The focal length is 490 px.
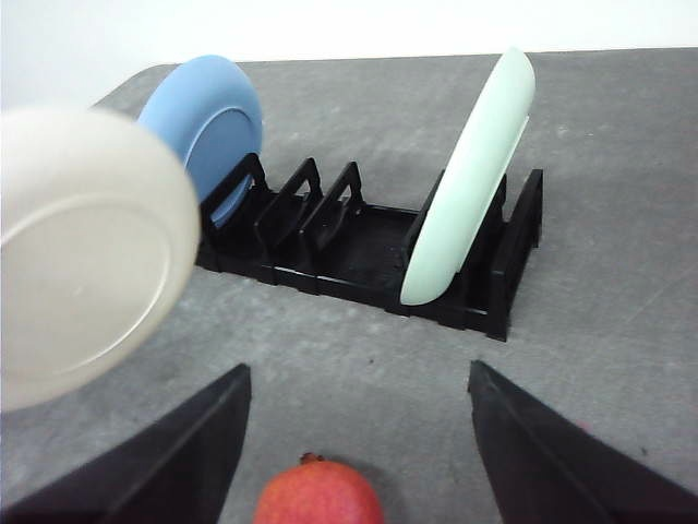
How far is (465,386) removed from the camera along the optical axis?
1.194ft

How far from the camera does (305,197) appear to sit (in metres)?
0.519

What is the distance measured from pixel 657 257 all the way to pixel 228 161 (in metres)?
0.394

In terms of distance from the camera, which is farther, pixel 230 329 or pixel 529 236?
pixel 230 329

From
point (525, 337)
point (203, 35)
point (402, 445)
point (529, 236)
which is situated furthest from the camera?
point (203, 35)

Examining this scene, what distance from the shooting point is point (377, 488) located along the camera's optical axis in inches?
12.96

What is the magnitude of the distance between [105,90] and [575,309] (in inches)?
42.27

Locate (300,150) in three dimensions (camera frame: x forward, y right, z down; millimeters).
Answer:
(642, -76, -144)

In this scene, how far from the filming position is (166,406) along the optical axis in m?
0.415

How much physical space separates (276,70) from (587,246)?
0.607m

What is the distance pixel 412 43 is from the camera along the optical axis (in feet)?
2.413

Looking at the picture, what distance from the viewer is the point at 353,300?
443 mm

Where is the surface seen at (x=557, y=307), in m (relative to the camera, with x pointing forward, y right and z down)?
(0.392, 0.158, 0.037)

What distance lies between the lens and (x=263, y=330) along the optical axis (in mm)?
447

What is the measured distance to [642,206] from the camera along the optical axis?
0.441 meters

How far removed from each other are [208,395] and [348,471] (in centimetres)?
20.5

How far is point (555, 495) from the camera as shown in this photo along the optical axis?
0.081m

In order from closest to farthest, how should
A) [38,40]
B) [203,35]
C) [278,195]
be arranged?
[278,195]
[203,35]
[38,40]

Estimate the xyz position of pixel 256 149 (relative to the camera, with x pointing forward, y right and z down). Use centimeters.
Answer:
(53.5, -11.0, -12.1)

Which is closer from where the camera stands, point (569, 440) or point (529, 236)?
point (569, 440)

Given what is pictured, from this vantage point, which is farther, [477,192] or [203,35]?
[203,35]

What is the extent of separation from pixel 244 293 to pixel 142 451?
1.343 feet

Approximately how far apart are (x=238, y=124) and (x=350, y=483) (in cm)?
34.5
